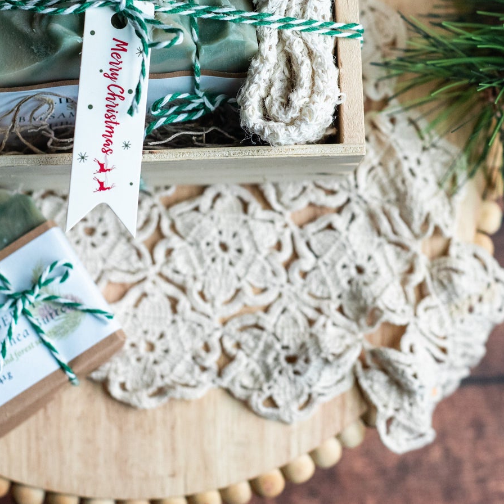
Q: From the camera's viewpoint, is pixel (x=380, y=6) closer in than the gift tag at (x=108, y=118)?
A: No.
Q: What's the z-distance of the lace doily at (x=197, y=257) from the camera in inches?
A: Around 15.0 in.
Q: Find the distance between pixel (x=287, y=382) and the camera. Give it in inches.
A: Around 14.7 in.
